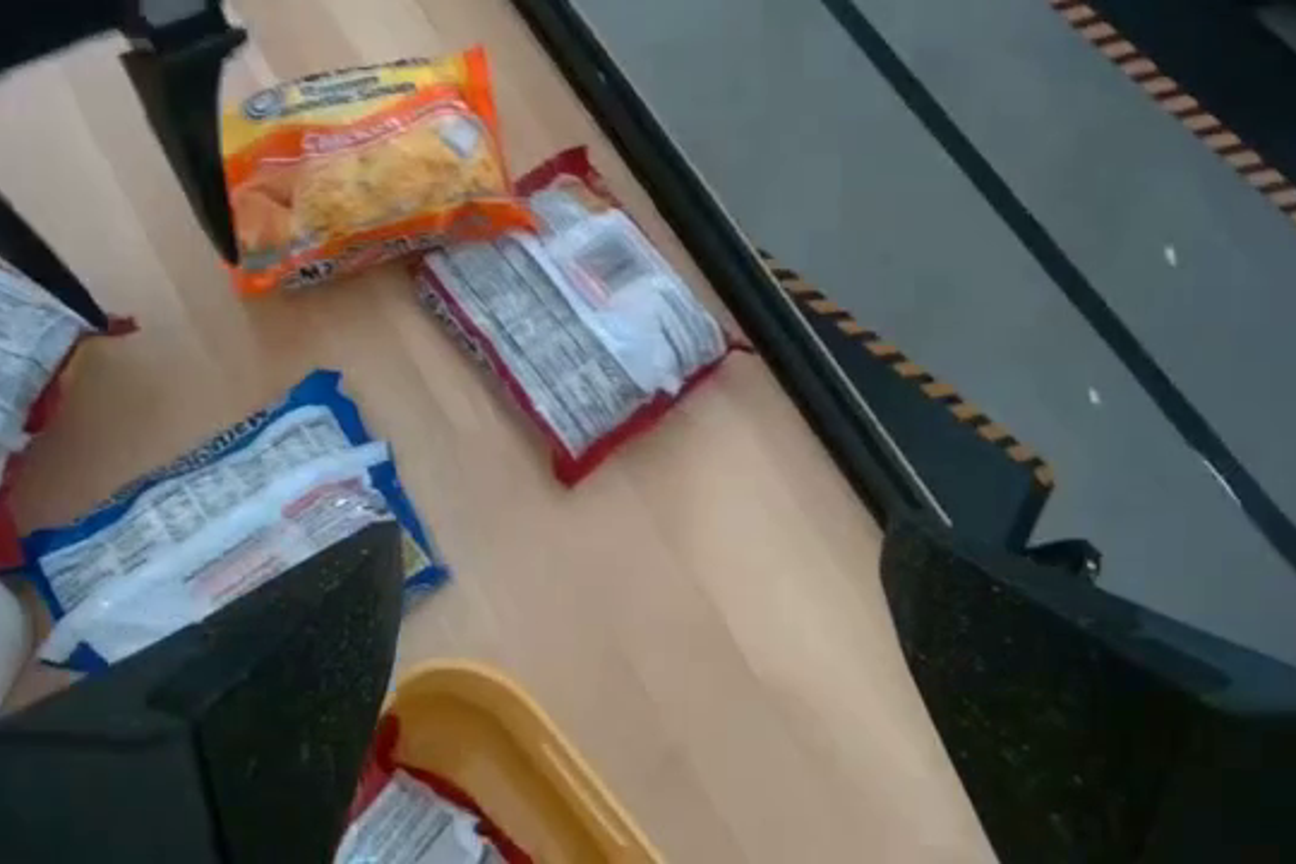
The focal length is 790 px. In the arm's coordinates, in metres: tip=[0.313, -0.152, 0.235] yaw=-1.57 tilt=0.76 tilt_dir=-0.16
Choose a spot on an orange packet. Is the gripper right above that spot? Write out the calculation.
Orange packet: at (366, 169)
Where the gripper would land: (504, 687)
Offset right in the image ≈ -0.074 m
Offset up in the image ≈ 0.219 m
Image right, in the arm's axes = (cos(yaw), sin(yaw)) = (cos(-1.57), sin(-1.57)) = (0.001, -1.000)
Image up, in the arm's axes = (-sin(yaw), cos(yaw)) = (1.000, 0.001)
Move = offset right * image right + offset up * image up = -0.074 * (0.001, -1.000) + 0.219 * (1.000, 0.001) = (0.219, 0.074) m
New position = tip + move = (0.313, -0.152) + (0.219, 0.074) = (0.532, -0.078) m
Distance to move = sqrt(0.219^2 + 0.074^2) = 0.231 m
Lined up (within 0.02 m)? 0.231 >= 0.02, so no
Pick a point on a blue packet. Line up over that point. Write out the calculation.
Blue packet: at (222, 514)
Where the gripper would land: (504, 687)
Offset right in the image ≈ -0.116 m
Offset up in the image ≈ 0.060 m
Image right, in the arm's axes = (cos(yaw), sin(yaw)) = (cos(-1.57), sin(-1.57)) = (0.001, -1.000)
Image up, in the arm's axes = (-sin(yaw), cos(yaw)) = (1.000, 0.001)
Move = offset right * image right + offset up * image up = -0.116 * (0.001, -1.000) + 0.060 * (1.000, 0.001) = (0.060, 0.116) m
New position = tip + move = (0.313, -0.152) + (0.060, 0.116) = (0.373, -0.036) m
Distance to move = sqrt(0.060^2 + 0.116^2) = 0.131 m
Lined up before the move (within 0.02 m)? 0.131 >= 0.02, so no
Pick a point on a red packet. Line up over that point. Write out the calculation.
Red packet: at (570, 315)
Where the gripper would land: (504, 687)
Offset right in the image ≈ 0.022 m
Offset up in the image ≈ 0.161 m
Image right, in the arm's axes = (cos(yaw), sin(yaw)) = (cos(-1.57), sin(-1.57)) = (0.001, -1.000)
Image up, in the arm's axes = (-sin(yaw), cos(yaw)) = (1.000, 0.001)
Move = offset right * image right + offset up * image up = 0.022 * (0.001, -1.000) + 0.161 * (1.000, 0.001) = (0.161, -0.022) m
New position = tip + move = (0.313, -0.152) + (0.161, -0.022) = (0.474, -0.174) m
Distance to move = sqrt(0.161^2 + (-0.022)^2) = 0.162 m
Lined up before the move (within 0.02 m)? 0.162 >= 0.02, so no
